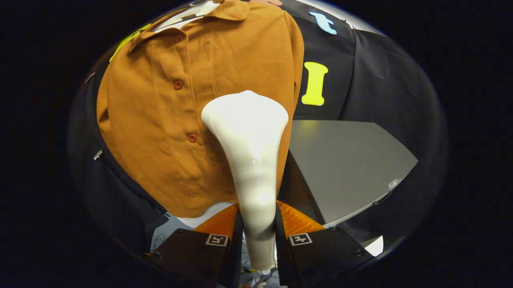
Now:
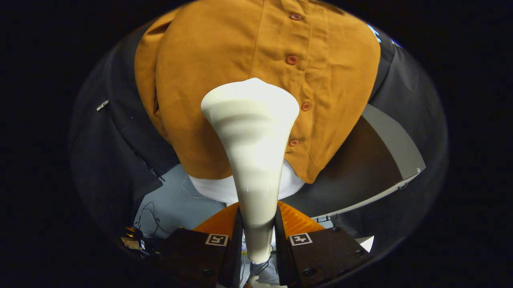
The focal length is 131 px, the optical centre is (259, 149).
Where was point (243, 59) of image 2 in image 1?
[162, 145]
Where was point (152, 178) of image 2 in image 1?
[158, 215]
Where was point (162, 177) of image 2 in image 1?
[166, 213]
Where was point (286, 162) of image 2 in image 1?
hidden
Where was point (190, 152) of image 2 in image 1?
[166, 203]
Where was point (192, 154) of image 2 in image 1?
[167, 204]
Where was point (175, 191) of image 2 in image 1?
[181, 225]
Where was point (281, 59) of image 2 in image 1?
[183, 138]
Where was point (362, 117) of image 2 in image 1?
[289, 156]
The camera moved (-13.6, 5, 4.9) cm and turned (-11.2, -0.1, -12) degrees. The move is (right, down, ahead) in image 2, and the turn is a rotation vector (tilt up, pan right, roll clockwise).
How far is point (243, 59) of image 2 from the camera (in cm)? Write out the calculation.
Same point in image 1: (162, 145)
Lens distortion: too large to triangulate
Estimated depth ≈ 12.2 cm
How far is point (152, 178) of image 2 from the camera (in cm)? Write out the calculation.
Same point in image 1: (158, 215)
Lens distortion: too large to triangulate
Estimated depth ≈ 95.8 cm
